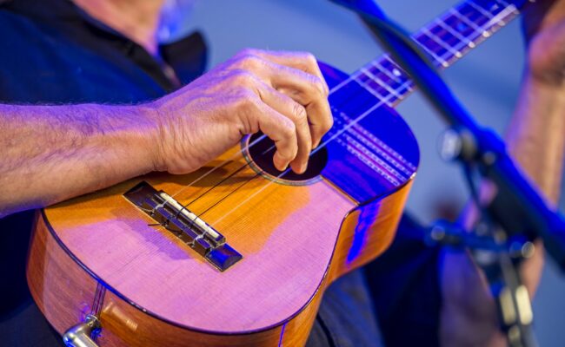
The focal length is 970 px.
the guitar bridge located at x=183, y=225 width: 0.020 meters
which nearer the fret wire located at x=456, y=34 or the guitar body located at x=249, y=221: the guitar body
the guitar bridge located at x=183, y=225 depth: 0.698 meters
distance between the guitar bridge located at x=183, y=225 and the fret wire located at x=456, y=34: 0.340 meters
